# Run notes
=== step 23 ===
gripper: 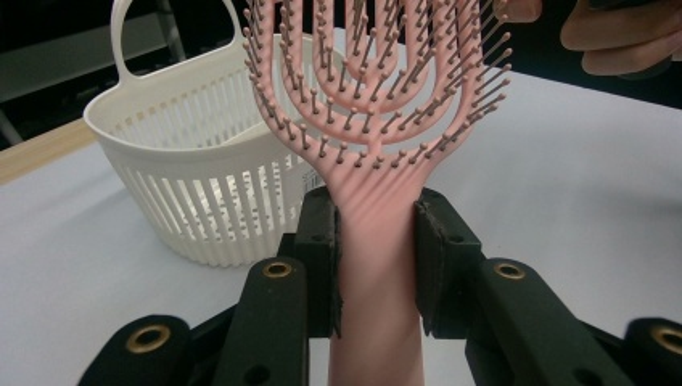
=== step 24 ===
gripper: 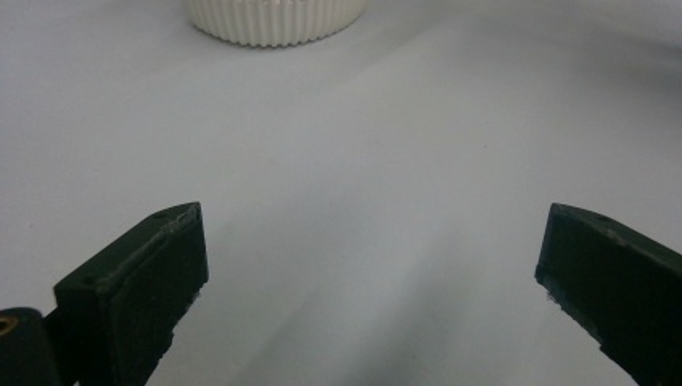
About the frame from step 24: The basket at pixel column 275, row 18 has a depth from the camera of 22.5cm.
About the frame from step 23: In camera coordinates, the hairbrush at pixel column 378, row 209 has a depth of 8.6cm.
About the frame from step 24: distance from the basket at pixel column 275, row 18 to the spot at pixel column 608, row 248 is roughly 22.0cm
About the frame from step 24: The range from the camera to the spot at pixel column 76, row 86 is 20.6cm.
